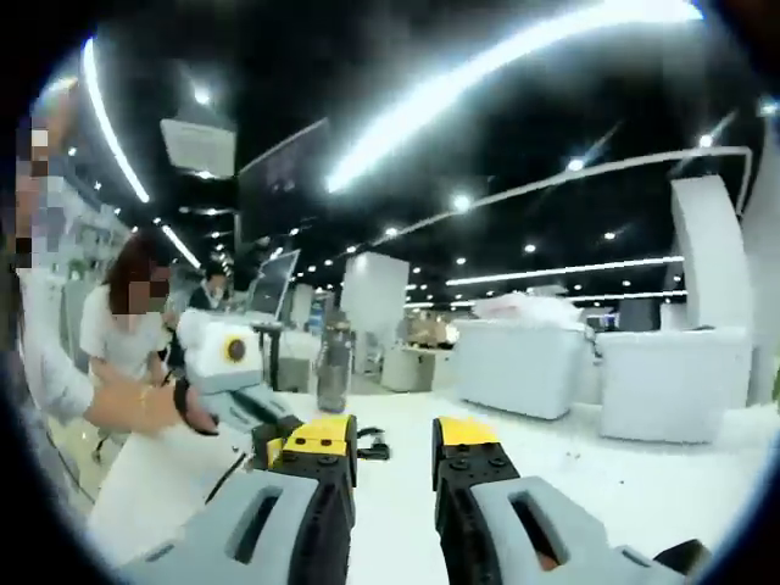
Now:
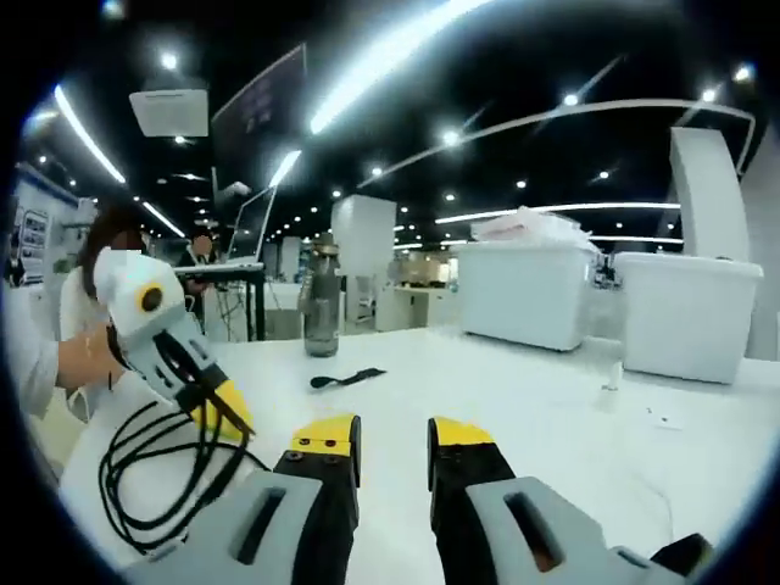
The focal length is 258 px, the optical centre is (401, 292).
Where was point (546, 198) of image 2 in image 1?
[554, 261]
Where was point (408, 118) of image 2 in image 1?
[422, 183]
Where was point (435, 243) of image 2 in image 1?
[446, 303]
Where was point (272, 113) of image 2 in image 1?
[295, 180]
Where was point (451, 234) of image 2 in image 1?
[462, 295]
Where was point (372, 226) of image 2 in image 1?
[384, 283]
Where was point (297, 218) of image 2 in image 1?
[312, 268]
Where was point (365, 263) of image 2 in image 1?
[375, 320]
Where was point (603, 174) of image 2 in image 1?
[608, 235]
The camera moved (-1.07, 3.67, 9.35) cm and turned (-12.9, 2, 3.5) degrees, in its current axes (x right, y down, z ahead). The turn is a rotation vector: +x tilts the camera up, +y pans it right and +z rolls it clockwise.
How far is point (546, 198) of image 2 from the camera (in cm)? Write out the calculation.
Same point in image 1: (554, 261)
Lens distortion: too large to triangulate
Estimated depth ≈ 416.7 cm
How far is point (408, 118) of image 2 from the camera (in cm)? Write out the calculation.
Same point in image 1: (422, 183)
Lens distortion: too large to triangulate
Estimated depth ≈ 272.6 cm
